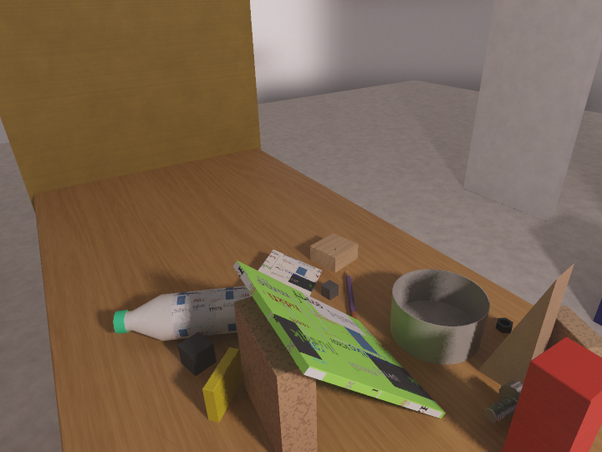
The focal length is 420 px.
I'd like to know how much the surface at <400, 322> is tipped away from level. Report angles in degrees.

89 degrees

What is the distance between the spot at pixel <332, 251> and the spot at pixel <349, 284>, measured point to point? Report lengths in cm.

7 cm

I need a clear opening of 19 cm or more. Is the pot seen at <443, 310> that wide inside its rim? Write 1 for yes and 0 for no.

0

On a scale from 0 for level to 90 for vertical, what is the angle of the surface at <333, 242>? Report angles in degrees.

0 degrees

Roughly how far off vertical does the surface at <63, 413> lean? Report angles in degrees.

89 degrees

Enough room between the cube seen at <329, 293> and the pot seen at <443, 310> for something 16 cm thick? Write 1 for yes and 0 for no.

0

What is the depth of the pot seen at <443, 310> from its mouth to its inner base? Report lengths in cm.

5 cm

